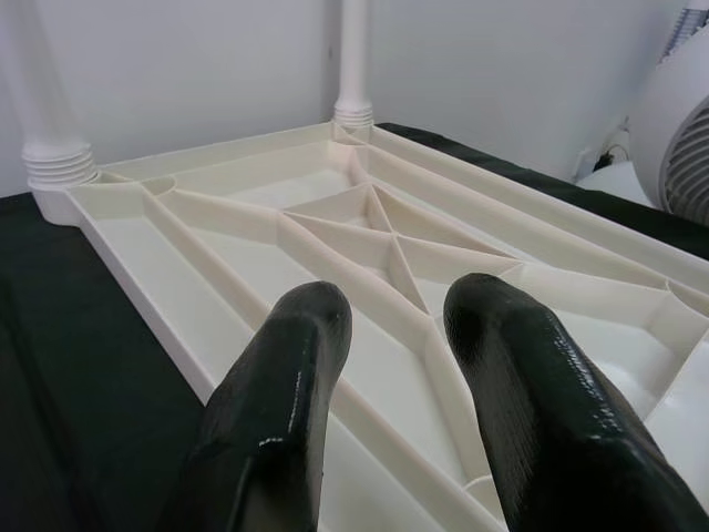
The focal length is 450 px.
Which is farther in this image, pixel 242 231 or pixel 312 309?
pixel 242 231

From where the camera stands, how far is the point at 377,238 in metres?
0.322

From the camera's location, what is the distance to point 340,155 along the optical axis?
1.659 ft

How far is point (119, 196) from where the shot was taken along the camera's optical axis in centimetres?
36.1

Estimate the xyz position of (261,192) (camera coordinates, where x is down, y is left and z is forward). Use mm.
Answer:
(-71, 94, 443)

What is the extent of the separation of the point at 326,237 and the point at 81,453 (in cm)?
19.3

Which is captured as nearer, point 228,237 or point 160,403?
point 160,403

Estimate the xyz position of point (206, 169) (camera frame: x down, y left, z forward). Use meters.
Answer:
(-0.090, 0.142, 0.422)

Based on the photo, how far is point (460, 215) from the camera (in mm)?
404

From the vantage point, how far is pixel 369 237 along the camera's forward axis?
0.324 m

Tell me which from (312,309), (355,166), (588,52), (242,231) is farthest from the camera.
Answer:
(588,52)

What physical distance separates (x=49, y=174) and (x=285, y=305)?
34.4cm

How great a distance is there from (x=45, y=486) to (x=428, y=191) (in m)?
0.356

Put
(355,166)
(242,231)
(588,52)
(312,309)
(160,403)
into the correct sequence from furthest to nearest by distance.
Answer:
(588,52), (355,166), (242,231), (160,403), (312,309)

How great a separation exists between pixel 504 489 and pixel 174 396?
0.194 m

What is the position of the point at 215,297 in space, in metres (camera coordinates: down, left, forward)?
(0.020, 0.088, 0.279)

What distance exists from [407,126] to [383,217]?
268 mm

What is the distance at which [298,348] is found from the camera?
2.68 inches

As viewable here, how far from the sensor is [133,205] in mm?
368

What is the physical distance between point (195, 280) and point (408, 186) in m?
0.242

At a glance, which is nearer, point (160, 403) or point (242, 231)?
point (160, 403)

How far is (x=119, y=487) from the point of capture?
18.8cm

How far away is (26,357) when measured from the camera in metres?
0.245
